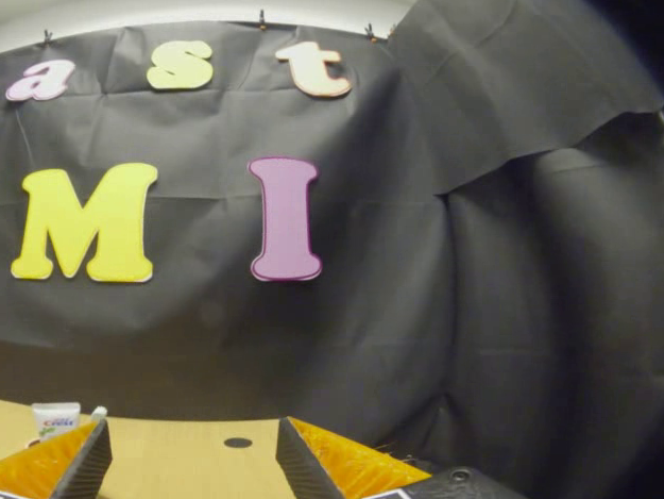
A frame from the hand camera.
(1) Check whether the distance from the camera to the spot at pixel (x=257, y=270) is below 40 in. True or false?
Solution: True.
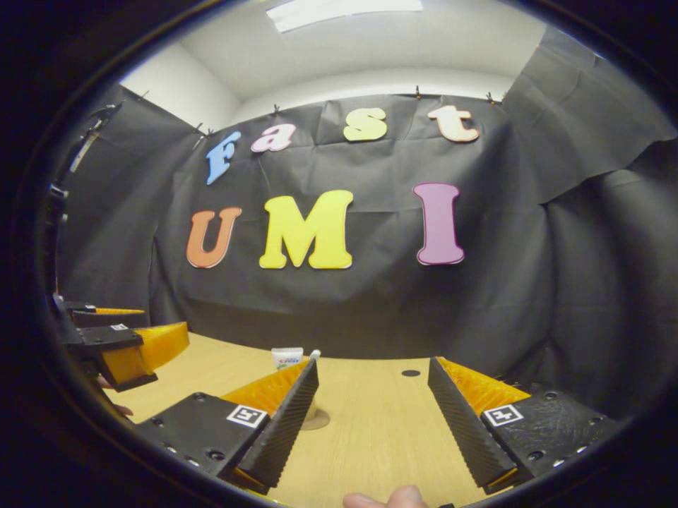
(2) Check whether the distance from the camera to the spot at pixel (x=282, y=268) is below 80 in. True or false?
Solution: True.
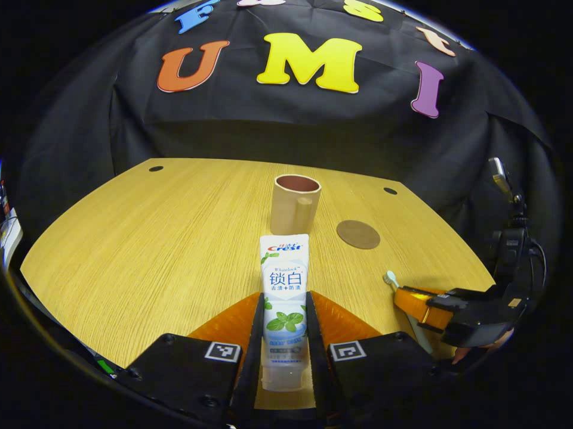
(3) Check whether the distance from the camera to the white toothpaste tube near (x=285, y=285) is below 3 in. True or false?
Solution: False.
